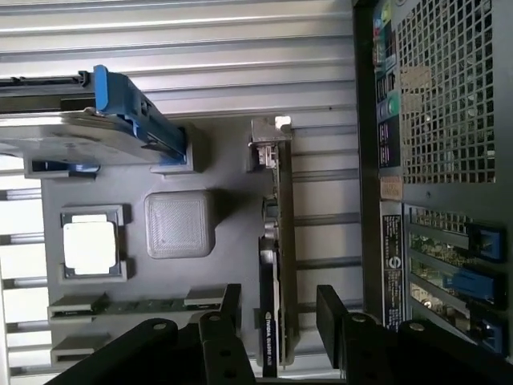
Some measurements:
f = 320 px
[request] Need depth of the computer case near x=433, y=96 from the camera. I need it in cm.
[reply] 18.3 cm
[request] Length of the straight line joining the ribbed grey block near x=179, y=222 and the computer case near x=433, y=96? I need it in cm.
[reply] 16.1 cm
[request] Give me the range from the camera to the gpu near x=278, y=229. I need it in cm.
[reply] 19.9 cm
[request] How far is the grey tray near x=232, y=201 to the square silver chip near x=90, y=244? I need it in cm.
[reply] 12.3 cm
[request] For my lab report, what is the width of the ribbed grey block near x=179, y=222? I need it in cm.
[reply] 2.9 cm
